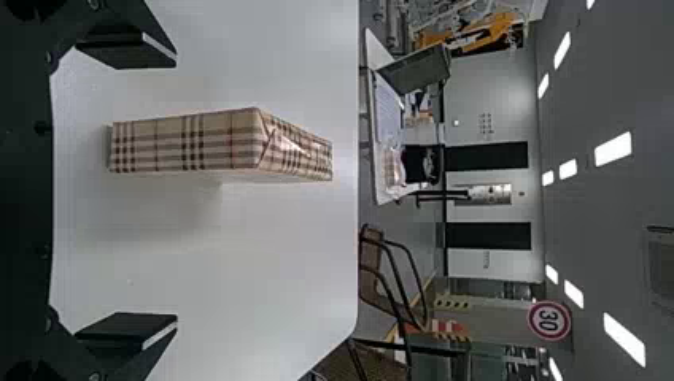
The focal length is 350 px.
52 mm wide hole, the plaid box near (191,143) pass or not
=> Yes.
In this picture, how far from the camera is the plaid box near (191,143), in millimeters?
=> Its depth is about 184 mm.
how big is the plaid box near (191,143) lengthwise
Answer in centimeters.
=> Estimated 13.9 cm.
